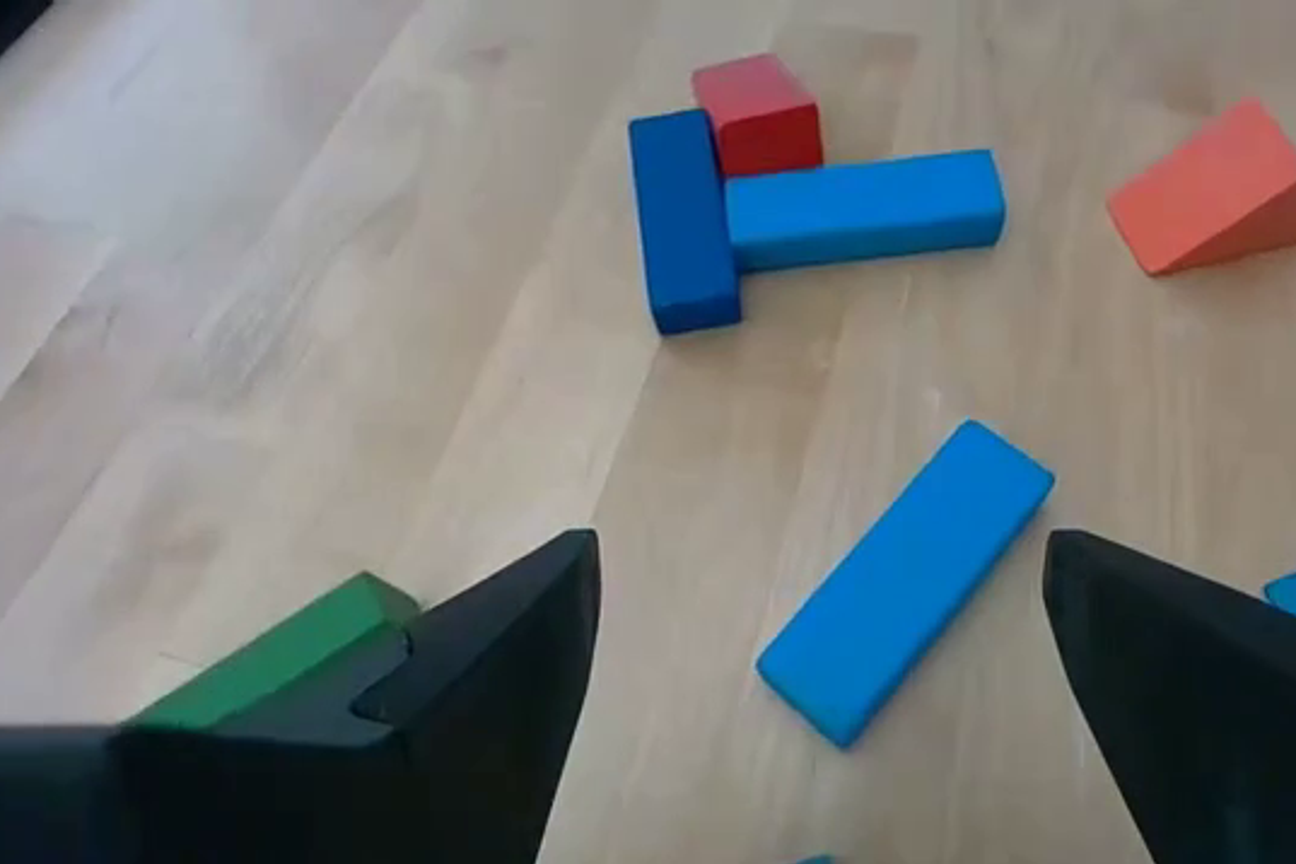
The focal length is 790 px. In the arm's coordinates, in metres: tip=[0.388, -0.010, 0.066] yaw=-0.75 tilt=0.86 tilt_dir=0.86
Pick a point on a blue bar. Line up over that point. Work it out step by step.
Blue bar: at (903, 580)
Spot straight below the gripper: (807, 675)
Gap right in the image ≈ 0.021 m
Gap up in the image ≈ 0.020 m
Image right, in the arm's axes = (cos(yaw), sin(yaw)) = (cos(-0.75), sin(-0.75)) = (0.732, -0.682)
Image up, in the arm's axes = (-sin(yaw), cos(yaw)) = (0.682, 0.732)
Move = gap right × image right + gap up × image up = 0.021 × (0.732, -0.682) + 0.020 × (0.682, 0.732) = (0.029, 0.000) m
Target = tip + move = (0.388, -0.010) + (0.029, 0.000) = (0.417, -0.010) m
Distance to move = √(0.029² + 0.000²) = 0.029 m
Lined up already (within 0.02 m)? 0.029 ≥ 0.02, so no
